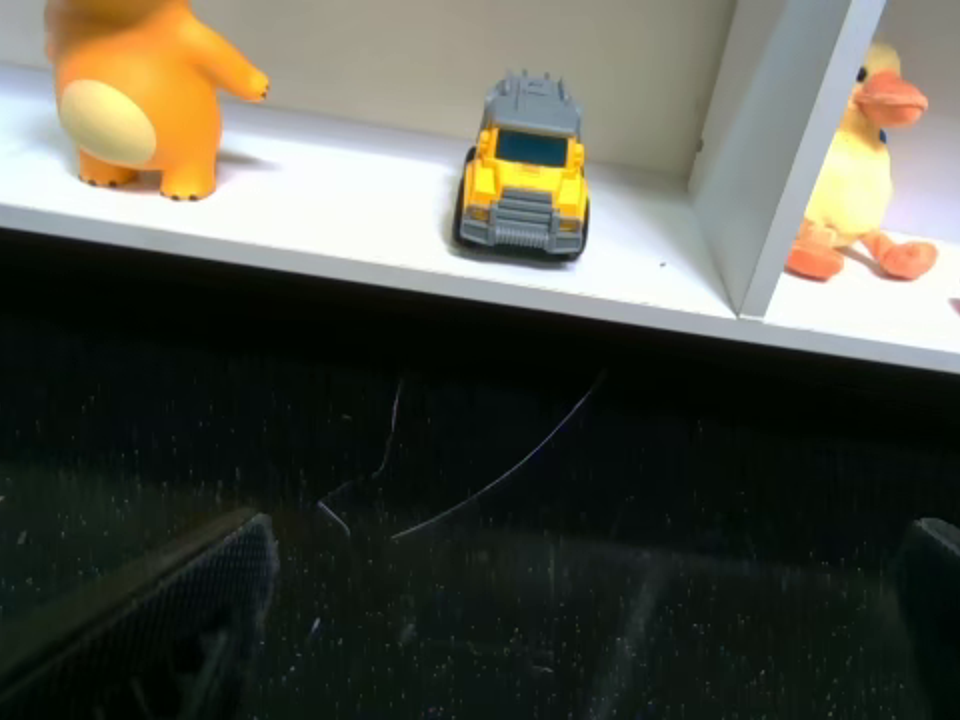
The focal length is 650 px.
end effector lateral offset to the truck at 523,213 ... 18 mm left
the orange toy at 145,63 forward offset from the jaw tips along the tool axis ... 231 mm
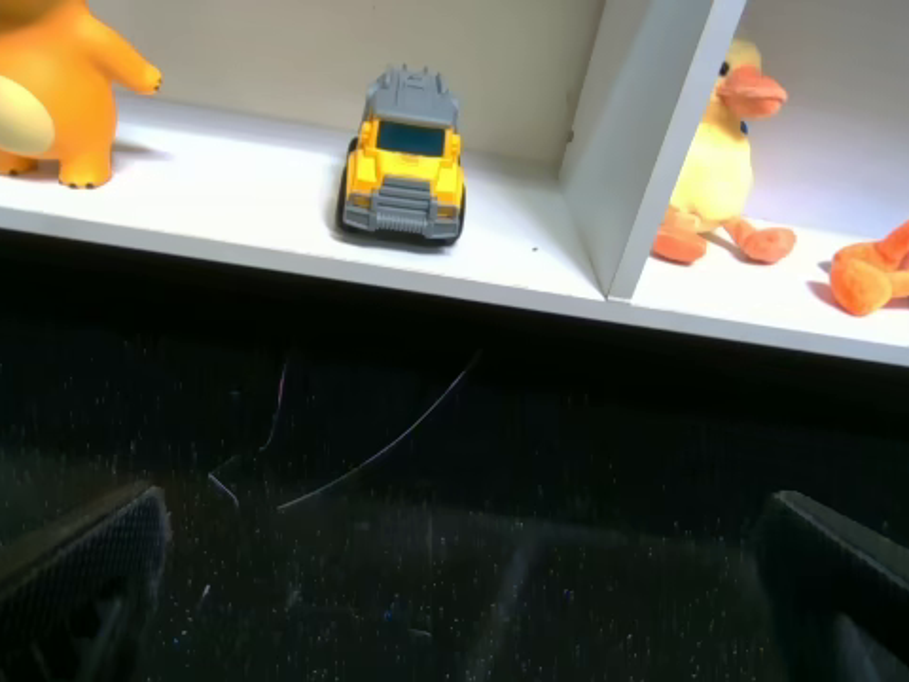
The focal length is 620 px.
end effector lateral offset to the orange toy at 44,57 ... 182 mm left
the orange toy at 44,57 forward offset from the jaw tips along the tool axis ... 231 mm
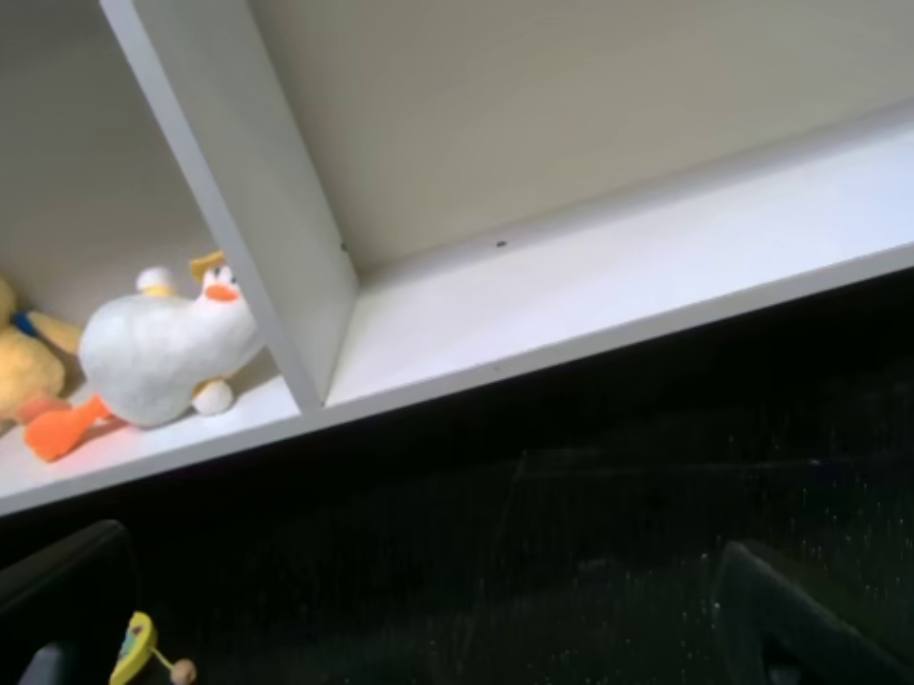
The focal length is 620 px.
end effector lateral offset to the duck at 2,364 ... 307 mm left
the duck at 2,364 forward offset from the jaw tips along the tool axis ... 251 mm
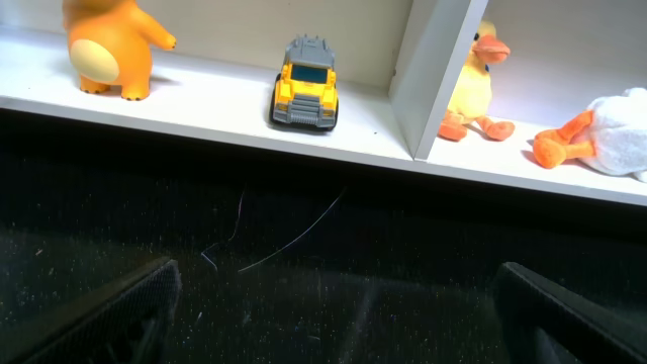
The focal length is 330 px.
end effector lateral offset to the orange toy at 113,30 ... 182 mm left
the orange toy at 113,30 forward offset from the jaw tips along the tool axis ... 231 mm
